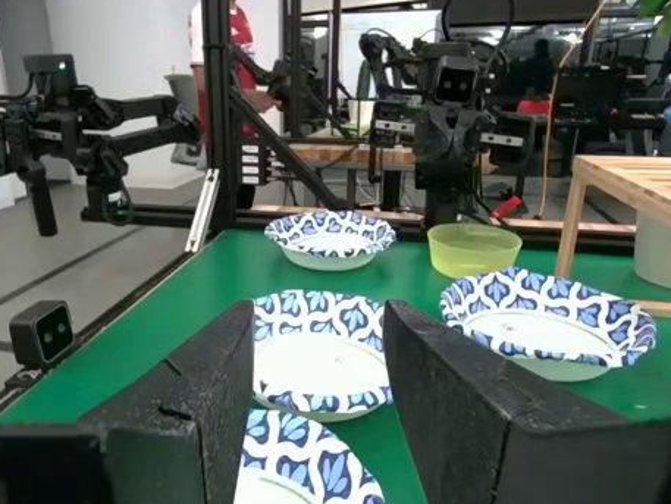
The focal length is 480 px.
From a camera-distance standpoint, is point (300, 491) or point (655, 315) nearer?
point (300, 491)

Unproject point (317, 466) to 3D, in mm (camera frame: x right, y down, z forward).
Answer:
(-11, 125, 280)

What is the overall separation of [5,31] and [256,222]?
428.4 centimetres

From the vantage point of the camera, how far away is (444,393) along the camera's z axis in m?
0.080

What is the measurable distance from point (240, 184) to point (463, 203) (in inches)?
15.12

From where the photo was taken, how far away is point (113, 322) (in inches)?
19.50

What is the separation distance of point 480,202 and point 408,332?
733mm

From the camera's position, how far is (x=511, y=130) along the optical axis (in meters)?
0.575

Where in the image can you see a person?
[242, 36]

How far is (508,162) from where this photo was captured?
23.13 inches

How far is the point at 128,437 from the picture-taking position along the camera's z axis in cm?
3.6

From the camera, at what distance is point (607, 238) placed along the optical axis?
78.1 cm

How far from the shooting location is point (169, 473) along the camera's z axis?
0.148 ft

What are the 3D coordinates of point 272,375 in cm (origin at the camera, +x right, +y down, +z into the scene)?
(-5.3, 10.3, 39.7)

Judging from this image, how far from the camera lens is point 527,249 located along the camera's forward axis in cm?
78.2

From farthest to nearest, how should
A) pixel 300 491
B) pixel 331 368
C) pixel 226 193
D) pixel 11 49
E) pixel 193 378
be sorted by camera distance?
pixel 11 49, pixel 226 193, pixel 331 368, pixel 300 491, pixel 193 378

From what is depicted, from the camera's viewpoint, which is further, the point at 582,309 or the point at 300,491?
the point at 582,309

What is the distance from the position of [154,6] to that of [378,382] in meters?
4.192
